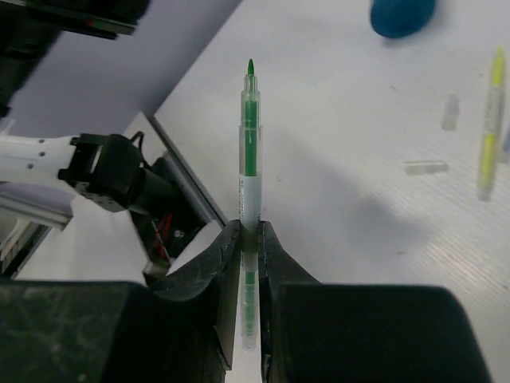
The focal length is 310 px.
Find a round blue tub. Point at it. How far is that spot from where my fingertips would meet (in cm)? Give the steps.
Where the fingertips would meet: at (249, 229), depth ≈ 14.9 cm
Round blue tub: at (403, 14), depth ≈ 32.4 cm
Ahead = object depth − fingertip depth = 32.4 − 14.9 = 17.5 cm
Right of the fingertips ≈ 15.4 cm
Down from the fingertips ≈ -20.2 cm
Total distance = √(ahead² + right² + down²) = √(17.5² + 15.4² + (-20.2)²) = 30.8 cm
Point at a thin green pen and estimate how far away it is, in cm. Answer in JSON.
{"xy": [249, 152], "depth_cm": 12.8}
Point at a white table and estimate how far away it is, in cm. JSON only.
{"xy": [335, 96], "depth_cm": 37.6}
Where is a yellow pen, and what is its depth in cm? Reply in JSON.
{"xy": [488, 132], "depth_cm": 25.7}
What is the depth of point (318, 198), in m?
0.333
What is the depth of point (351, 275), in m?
0.279
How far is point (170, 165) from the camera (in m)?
0.521
